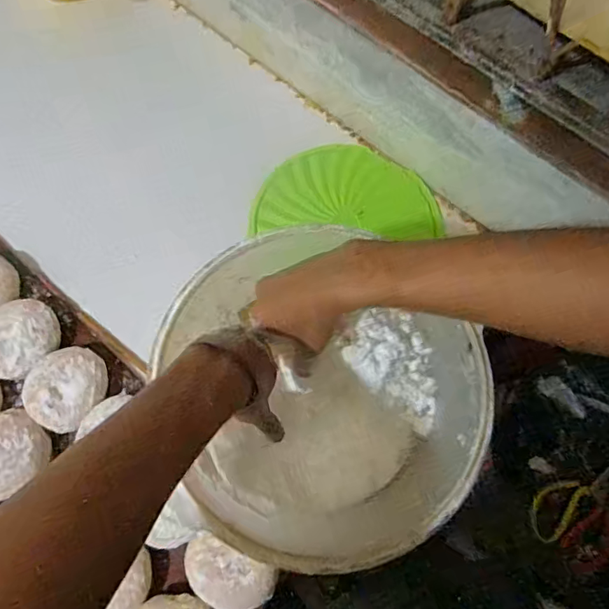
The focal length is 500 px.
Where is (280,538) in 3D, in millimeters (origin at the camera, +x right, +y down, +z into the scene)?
(-24, 231, 499)

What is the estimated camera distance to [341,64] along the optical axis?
63.4 centimetres

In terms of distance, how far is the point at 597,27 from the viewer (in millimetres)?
398

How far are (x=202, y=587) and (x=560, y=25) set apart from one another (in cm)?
61.3

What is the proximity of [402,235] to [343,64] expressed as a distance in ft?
0.762

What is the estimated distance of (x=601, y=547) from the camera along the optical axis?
63.9cm

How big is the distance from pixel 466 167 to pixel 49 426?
0.567m

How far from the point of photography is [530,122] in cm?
50.8

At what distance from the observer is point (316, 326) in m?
0.383

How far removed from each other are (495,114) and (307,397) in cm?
35.9

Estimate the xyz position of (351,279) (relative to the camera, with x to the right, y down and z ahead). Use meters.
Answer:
(0.032, -0.018, 0.345)

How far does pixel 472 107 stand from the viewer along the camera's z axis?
54.2cm

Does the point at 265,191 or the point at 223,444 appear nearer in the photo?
the point at 223,444

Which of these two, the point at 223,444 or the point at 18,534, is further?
the point at 223,444

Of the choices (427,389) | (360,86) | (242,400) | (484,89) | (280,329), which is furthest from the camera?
(360,86)

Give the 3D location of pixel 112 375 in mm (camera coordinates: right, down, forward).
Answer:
(-221, 81, 571)

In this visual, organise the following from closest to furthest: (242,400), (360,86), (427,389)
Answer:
(242,400) → (427,389) → (360,86)

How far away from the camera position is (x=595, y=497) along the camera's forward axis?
26.15 inches

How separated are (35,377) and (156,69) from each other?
23.26 inches

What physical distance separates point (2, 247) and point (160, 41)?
459 mm

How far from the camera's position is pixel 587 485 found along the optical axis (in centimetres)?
66.0

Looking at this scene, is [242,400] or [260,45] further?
[260,45]

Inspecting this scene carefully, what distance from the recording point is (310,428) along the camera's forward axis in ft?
1.711
